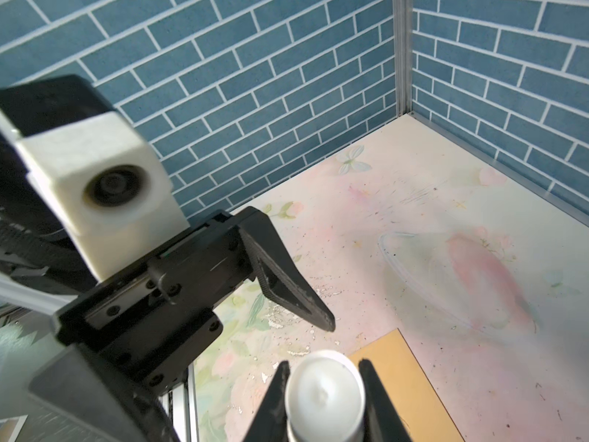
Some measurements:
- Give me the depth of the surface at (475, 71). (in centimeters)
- roughly 48.9 centimetres
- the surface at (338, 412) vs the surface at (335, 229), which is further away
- the surface at (335, 229)
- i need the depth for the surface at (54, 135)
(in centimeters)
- roughly 8.5 centimetres
